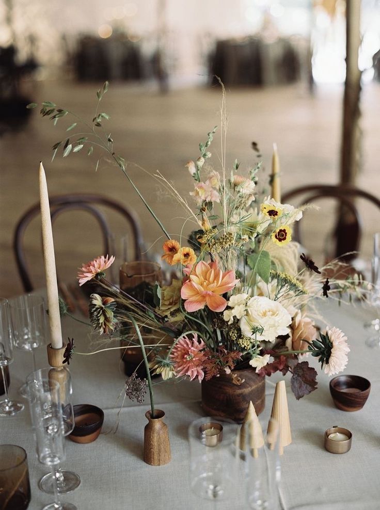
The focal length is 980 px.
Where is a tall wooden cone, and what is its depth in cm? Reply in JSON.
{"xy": [281, 416], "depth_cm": 149.9}
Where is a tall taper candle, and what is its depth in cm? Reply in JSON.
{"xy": [49, 265], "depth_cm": 148.3}
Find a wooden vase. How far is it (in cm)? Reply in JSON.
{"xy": [234, 394], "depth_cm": 153.5}
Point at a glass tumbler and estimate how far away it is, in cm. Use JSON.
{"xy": [213, 458], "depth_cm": 127.5}
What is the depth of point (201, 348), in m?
1.48
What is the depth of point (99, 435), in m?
1.55
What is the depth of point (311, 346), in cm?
149.1
